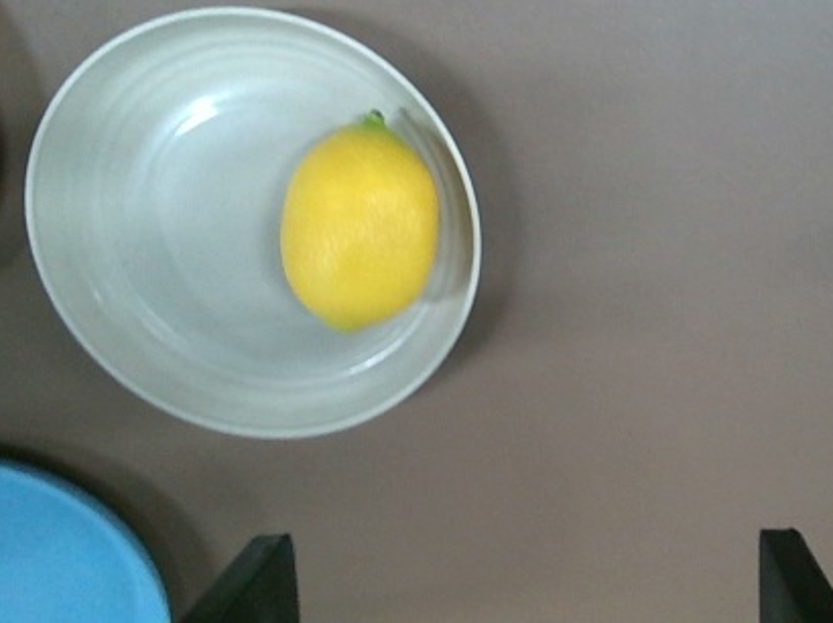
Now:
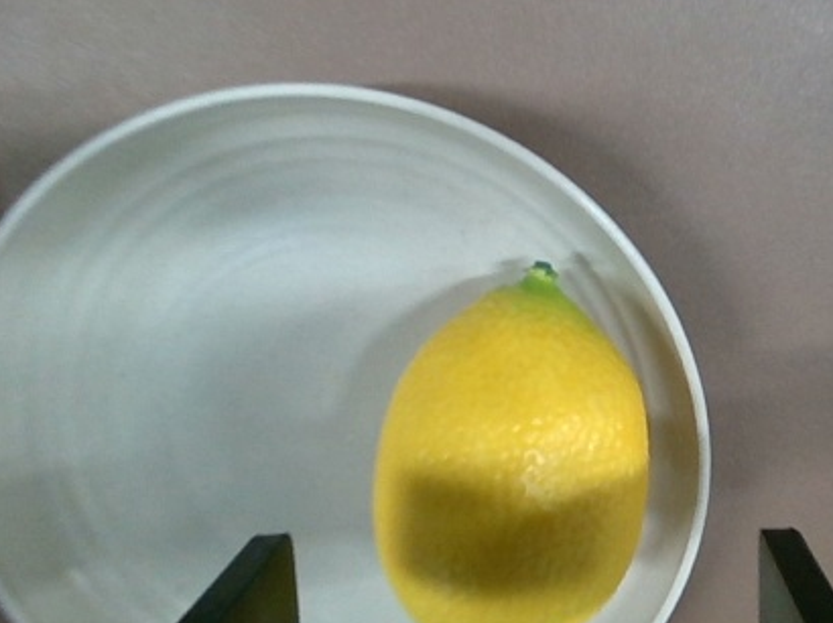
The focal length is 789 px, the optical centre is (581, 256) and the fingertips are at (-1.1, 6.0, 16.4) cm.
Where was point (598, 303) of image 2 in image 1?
[417, 140]
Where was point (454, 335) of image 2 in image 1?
[320, 148]
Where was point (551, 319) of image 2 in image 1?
[375, 138]
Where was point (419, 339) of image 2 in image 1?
[305, 156]
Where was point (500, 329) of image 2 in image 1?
[344, 142]
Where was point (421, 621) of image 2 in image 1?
[309, 305]
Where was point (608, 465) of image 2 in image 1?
[404, 214]
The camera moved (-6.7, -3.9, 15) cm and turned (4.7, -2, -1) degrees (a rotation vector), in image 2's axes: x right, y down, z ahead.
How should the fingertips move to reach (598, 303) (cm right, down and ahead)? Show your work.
In image 1: (417, 140)
Lens distortion: small
Corrected for the turn = (417, 140) rotated by (-4.7, 2, 1) degrees = (448, 203)
Shift in x = 448 - 598 = -150 px
Pixels from centre = 448 - 581 = -133 px
Depth = (focal length × move right - pixels from centre × move ahead) / shift = (789 × (-6.7) - (-133) × 15) / (-150) = (-5286.3 - (-1995)) / (-150) = -3291.3 / (-150) = 21.9 cm
Right of the camera = (x - centre x) × depth / focal length = (598 - 581) × 21.9 / 789 = 0.5 cm
Down from the camera = (y - centre y) × depth / focal length = (303 - 256) × 21.9 / 789 = 1.3 cm
Offset = (right, down, depth) - fingertips = (0.5, 1.3, 21.9) - (-1.1, 6.0, 16.4) = (1.6, -4.7, 5.5) cm
Between the fingers? no
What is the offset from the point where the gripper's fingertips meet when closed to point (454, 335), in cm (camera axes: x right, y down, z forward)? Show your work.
In image 1: (320, 148)
Lens distortion: small
Corrected for the turn = (320, 148) rotated by (-4.7, 2, 1) degrees = (353, 210)
Shift in y = 210 - 335 = -125 px
Pixels from centre = 210 - 256 = -46 px
Depth = (focal length × move down - pixels from centre × move ahead) / shift = (789 × (-3.9) - (-46) × 15) / (-125) = (-3077.1 - (-690)) / (-125) = -2387.1 / (-125) = 19.1 cm
Right of the camera = (x - centre x) × depth / focal length = (454 - 581) × 19.1 / 789 = -3.1 cm
Down from the camera = (y - centre y) × depth / focal length = (335 - 256) × 19.1 / 789 = 1.9 cm
Offset = (right, down, depth) - fingertips = (-3.1, 1.9, 19.1) - (-1.1, 6.0, 16.4) = (-2.0, -4.1, 2.7) cm
Between the fingers? no
